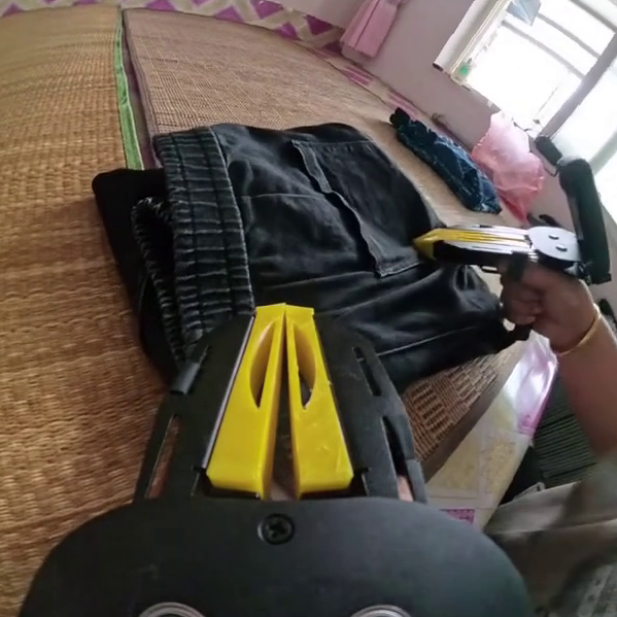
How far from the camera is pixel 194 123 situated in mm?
474

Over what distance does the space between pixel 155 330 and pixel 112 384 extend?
6.1 cm

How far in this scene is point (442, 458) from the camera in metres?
0.333

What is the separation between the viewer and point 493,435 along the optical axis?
406 millimetres

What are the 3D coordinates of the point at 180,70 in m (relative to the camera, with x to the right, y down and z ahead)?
(-0.362, -0.704, 0.629)

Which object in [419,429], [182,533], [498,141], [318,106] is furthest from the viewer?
[498,141]

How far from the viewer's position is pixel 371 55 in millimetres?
2167

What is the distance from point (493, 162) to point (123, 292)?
1916mm

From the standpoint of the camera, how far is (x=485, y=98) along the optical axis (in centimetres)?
172.8

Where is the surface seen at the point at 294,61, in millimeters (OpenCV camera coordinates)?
(-54, -1386, 1280)

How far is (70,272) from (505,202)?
76.33 inches

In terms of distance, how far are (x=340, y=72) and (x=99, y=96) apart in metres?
1.804

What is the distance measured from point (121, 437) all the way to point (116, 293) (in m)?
0.138

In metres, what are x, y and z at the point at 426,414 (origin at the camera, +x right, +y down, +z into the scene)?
(0.160, 0.141, 0.358)

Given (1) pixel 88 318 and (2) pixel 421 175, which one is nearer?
(1) pixel 88 318

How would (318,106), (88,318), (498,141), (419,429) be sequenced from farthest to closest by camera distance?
1. (498,141)
2. (318,106)
3. (419,429)
4. (88,318)

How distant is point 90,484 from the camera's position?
0.154 metres

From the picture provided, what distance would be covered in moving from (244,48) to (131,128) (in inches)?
49.01

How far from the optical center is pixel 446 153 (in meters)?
0.927

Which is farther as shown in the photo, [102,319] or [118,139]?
[118,139]

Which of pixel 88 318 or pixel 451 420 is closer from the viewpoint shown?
pixel 88 318

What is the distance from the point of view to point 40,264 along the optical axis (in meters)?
0.215

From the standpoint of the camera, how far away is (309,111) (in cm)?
78.2
